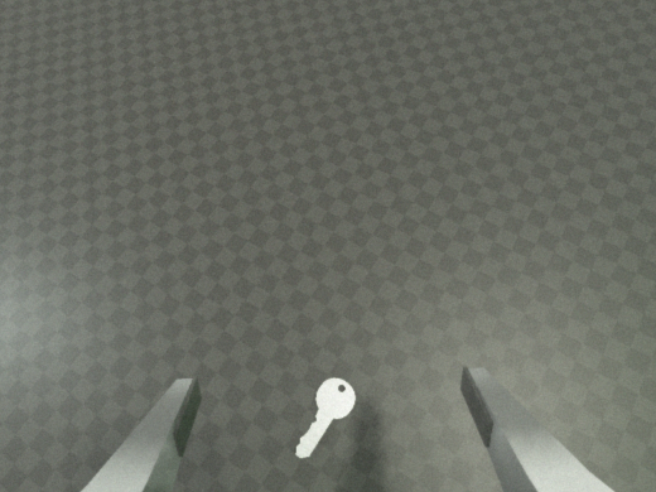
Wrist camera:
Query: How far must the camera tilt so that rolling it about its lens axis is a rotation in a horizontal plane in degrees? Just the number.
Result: 25
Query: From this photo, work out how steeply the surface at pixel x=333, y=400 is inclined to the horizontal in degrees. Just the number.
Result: 0
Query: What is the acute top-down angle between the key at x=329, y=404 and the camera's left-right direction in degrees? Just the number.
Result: 47
